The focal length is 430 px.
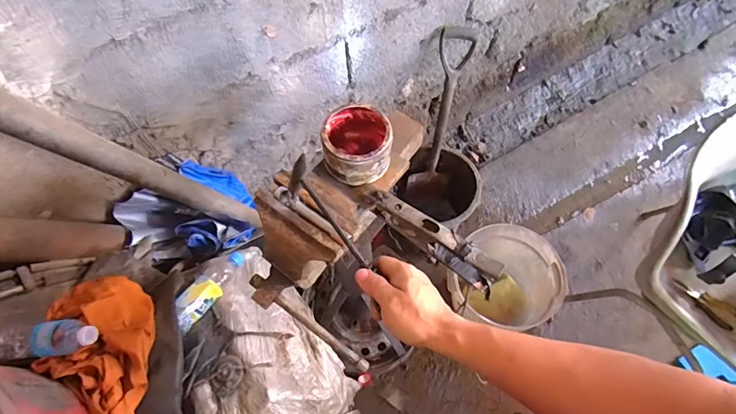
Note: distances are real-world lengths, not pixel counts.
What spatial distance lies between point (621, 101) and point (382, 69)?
1.210 meters

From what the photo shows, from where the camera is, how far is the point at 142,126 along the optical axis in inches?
38.74

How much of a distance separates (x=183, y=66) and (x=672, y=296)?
1.285m

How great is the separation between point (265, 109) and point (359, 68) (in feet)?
0.978

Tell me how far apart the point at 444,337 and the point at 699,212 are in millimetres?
1166

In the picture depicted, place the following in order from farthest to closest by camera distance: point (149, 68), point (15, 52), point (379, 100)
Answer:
point (379, 100)
point (149, 68)
point (15, 52)

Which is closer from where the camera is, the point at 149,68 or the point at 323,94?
the point at 149,68

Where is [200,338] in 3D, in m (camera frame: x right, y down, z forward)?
(-0.361, 0.281, 0.919)

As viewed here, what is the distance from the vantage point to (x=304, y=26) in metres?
1.004

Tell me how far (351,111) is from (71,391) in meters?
0.703

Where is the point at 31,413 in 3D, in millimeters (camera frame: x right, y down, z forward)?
(-495, 304, 630)

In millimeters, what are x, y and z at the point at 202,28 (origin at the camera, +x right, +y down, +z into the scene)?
(-337, -363, 873)

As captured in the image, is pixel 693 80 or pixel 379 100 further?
pixel 693 80

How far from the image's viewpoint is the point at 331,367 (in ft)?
3.202

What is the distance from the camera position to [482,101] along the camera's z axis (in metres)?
1.836

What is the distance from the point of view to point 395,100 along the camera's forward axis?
148.8 centimetres

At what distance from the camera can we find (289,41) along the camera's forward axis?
1.017 m

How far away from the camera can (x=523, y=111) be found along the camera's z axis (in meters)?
1.944

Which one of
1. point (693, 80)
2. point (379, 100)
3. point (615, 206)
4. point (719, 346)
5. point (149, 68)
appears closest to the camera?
point (149, 68)

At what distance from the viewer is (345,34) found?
1.096 m

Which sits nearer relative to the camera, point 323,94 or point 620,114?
point 323,94

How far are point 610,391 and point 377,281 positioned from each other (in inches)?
9.67

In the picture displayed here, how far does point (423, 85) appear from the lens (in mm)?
1516
